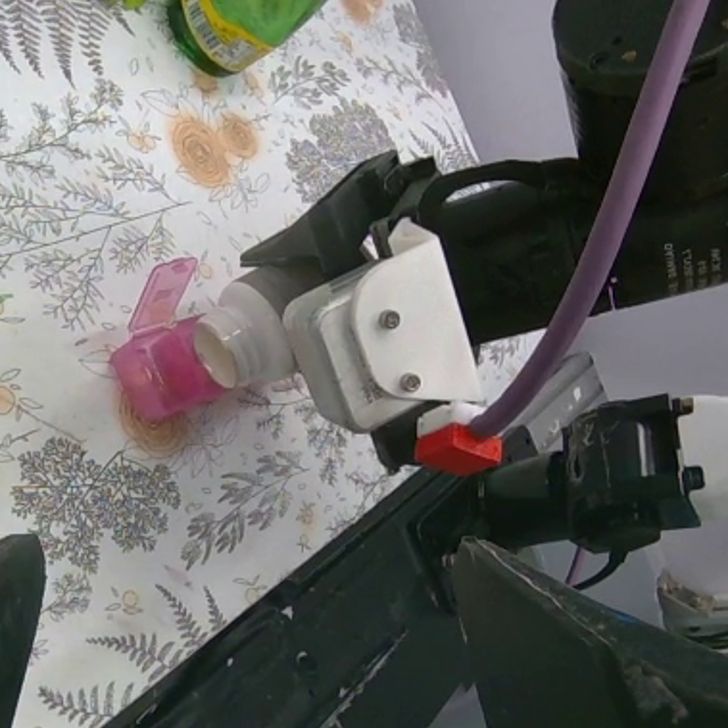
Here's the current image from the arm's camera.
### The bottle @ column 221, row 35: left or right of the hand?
left

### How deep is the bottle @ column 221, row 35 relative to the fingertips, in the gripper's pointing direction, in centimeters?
37.9

